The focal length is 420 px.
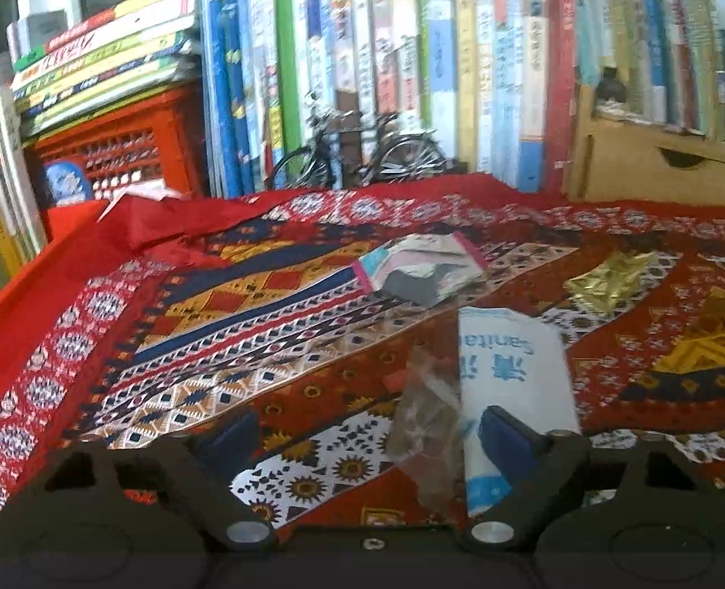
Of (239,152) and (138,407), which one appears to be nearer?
(138,407)

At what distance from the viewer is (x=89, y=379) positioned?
21.2 centimetres

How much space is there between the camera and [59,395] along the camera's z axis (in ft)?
0.650

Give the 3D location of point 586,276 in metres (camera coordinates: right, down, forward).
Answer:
(0.161, -0.014, 0.270)

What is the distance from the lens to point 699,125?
349 mm

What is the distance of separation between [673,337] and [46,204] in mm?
615

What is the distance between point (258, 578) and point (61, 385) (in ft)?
0.756

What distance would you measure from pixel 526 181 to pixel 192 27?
0.366 metres

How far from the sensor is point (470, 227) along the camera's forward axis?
1.124ft

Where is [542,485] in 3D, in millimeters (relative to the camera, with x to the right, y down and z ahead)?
(37, 39, 73)

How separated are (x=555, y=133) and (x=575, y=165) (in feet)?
0.122

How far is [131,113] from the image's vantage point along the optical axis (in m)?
0.325

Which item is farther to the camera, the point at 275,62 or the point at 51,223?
the point at 51,223

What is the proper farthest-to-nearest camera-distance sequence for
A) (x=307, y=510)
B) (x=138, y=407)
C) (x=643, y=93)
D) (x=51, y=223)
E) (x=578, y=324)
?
(x=51, y=223), (x=643, y=93), (x=578, y=324), (x=138, y=407), (x=307, y=510)

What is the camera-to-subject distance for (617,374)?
0.195 metres

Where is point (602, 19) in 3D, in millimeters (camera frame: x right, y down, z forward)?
(248, -293, 311)

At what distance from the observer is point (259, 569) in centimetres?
5.1

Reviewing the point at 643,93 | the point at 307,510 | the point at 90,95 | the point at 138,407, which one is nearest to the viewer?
the point at 307,510

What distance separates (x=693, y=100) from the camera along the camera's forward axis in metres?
0.335

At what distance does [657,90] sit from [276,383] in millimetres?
487

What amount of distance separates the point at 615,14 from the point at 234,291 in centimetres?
46.3

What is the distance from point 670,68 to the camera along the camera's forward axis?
1.061 ft

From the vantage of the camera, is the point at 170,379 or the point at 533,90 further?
the point at 533,90
